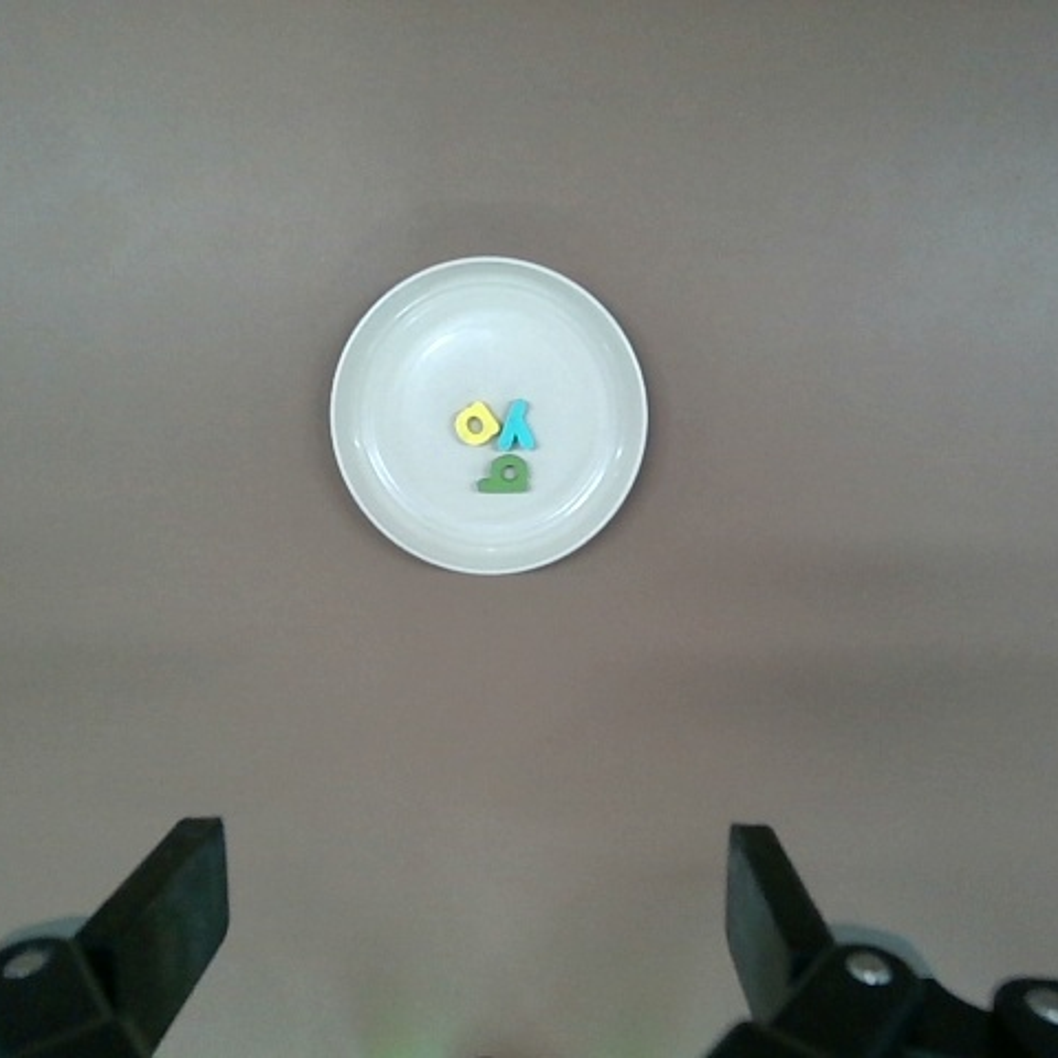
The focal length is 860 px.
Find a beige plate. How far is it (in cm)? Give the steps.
Position in the image: (417, 362)
Edge pixels: (329, 416), (649, 416)
Size in pixels = 649 - 329 = 320 px
Physical size ≈ 20.0 cm
Depth = focal length * physical size / size in pixels = 860 * 20.0 / 320 = 53.8 cm
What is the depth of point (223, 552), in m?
0.575
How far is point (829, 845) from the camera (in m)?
0.624
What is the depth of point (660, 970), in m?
0.647
